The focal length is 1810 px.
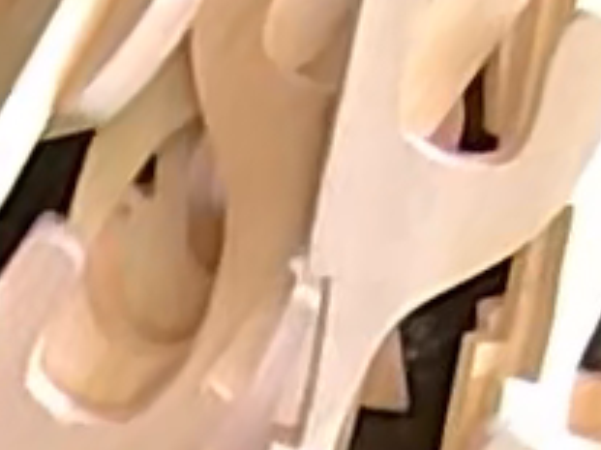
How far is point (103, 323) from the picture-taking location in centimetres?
52.0

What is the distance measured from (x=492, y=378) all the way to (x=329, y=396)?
0.226 feet

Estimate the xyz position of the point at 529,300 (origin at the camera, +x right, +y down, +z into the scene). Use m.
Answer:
(0.066, 0.022, 0.528)

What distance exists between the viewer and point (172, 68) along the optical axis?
47.2 centimetres

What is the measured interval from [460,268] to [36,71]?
0.389 ft

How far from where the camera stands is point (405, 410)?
576 millimetres

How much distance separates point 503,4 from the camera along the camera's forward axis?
46.7 cm

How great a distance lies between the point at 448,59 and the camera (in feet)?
1.508

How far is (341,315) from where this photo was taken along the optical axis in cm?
47.0

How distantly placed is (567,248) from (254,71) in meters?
0.108

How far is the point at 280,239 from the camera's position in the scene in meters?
0.486

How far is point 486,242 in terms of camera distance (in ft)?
1.510

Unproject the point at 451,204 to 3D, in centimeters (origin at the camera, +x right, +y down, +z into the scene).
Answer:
(3.8, -0.5, 46.1)

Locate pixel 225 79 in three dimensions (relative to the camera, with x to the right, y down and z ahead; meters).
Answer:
(-0.020, -0.038, 0.474)

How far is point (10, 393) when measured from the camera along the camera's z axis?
0.491 metres
